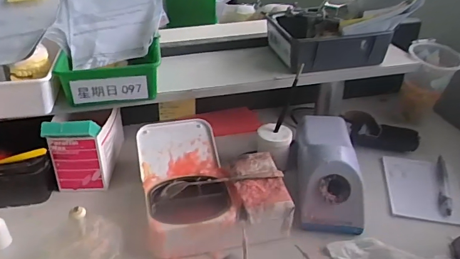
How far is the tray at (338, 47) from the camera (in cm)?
74.1
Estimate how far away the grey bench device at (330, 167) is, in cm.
63.9
